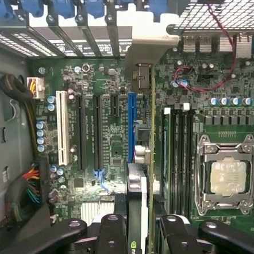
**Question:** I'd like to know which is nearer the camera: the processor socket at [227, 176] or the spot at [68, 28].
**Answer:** It's the spot at [68, 28].

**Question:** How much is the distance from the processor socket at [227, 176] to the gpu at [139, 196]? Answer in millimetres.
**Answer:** ~190 millimetres

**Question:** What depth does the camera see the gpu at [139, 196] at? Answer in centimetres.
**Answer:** Close to 12.3 centimetres.

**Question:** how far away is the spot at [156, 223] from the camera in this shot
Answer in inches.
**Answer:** It's about 4.4 inches away.

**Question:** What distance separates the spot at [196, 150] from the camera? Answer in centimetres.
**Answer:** Roughly 27.4 centimetres.

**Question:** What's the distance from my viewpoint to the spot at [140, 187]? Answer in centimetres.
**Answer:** Depth: 12.6 centimetres.

